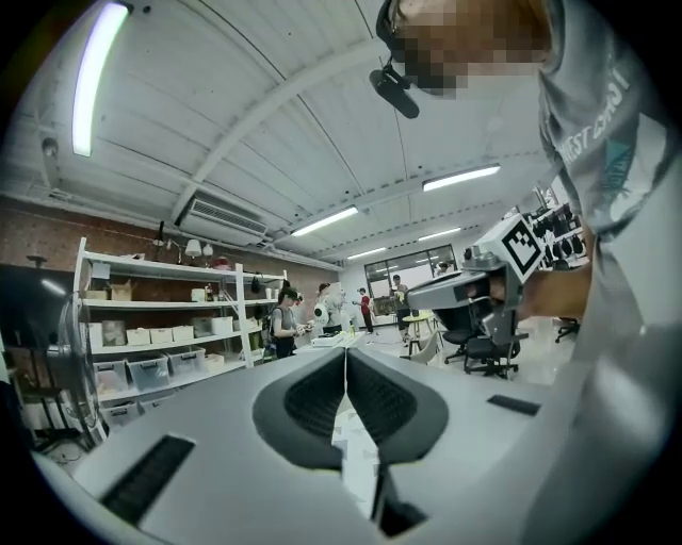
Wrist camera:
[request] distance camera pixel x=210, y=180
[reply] 155 centimeters.
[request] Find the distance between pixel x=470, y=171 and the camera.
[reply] 163 centimeters.
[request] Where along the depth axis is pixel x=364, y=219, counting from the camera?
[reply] 361 centimeters.
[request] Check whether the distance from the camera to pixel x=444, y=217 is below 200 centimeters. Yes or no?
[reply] No.
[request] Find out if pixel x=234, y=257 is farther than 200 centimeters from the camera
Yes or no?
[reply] Yes.
